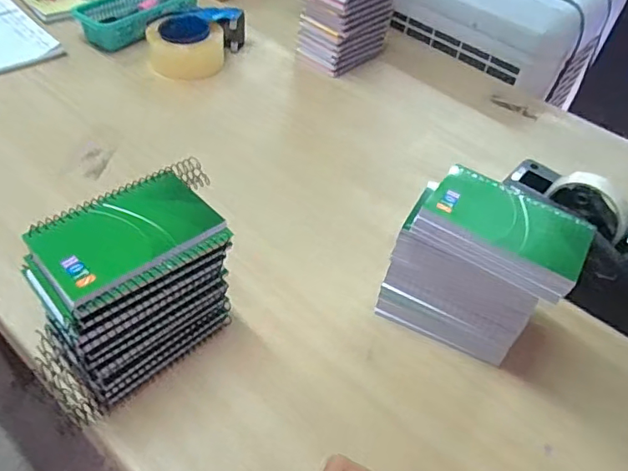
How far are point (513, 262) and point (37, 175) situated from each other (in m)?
0.564

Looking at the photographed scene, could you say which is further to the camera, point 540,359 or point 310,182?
point 310,182

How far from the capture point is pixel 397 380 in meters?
0.499

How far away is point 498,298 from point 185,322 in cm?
27.6

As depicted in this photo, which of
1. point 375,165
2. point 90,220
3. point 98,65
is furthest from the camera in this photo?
point 98,65

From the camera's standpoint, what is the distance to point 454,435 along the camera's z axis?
46.2 cm

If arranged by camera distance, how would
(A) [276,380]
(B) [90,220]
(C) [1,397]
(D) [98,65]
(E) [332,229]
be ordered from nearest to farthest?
(B) [90,220], (A) [276,380], (E) [332,229], (D) [98,65], (C) [1,397]

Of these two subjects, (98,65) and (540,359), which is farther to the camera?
(98,65)

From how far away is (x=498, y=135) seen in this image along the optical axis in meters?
0.851

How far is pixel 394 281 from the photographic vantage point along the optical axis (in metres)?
0.519

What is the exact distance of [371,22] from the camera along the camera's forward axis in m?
0.888

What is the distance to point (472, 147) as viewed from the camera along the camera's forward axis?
2.673ft

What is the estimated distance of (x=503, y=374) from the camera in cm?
52.4

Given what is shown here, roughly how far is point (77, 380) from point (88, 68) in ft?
1.993

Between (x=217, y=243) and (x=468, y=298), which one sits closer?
(x=217, y=243)

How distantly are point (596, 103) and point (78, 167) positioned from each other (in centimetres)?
222.5

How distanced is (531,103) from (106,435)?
82.6cm

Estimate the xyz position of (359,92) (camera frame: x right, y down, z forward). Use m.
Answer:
(0.076, -0.240, 0.889)

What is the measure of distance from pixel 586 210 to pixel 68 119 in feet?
2.192

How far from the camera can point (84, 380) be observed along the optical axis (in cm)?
40.4

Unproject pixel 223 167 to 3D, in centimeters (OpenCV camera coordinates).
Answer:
(-12.0, -9.0, 70.0)

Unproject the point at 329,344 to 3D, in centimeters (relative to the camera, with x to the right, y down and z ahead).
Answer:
(1.5, 10.8, 52.7)

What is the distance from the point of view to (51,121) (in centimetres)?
72.7
